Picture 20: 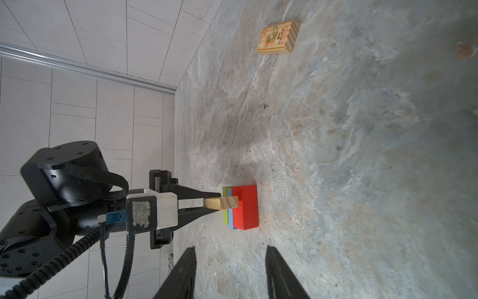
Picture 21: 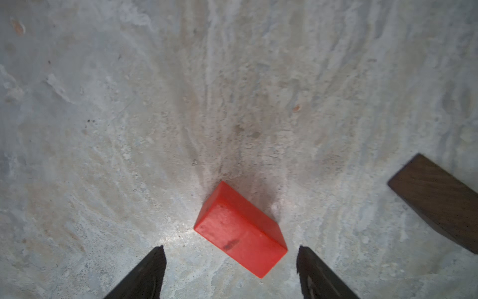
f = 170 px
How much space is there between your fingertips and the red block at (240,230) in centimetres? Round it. 2 cm
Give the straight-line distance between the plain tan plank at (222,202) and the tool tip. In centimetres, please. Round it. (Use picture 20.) 14 cm
